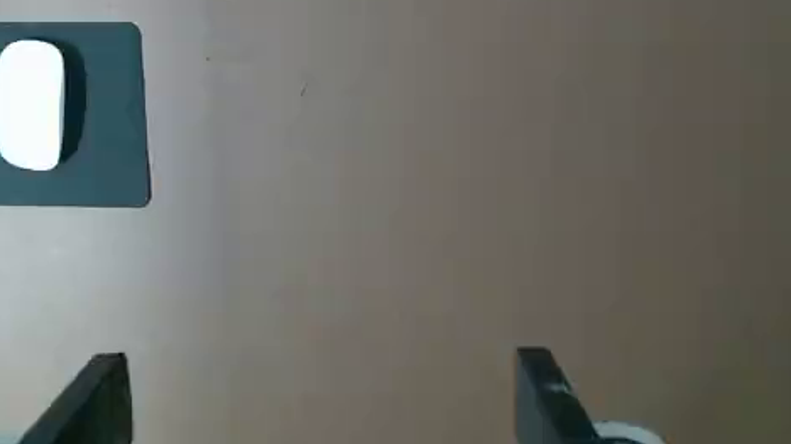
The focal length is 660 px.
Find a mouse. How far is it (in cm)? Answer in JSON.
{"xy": [29, 73], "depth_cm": 55.2}
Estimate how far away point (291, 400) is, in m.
0.604
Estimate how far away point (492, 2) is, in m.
0.540
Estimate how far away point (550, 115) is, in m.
0.551
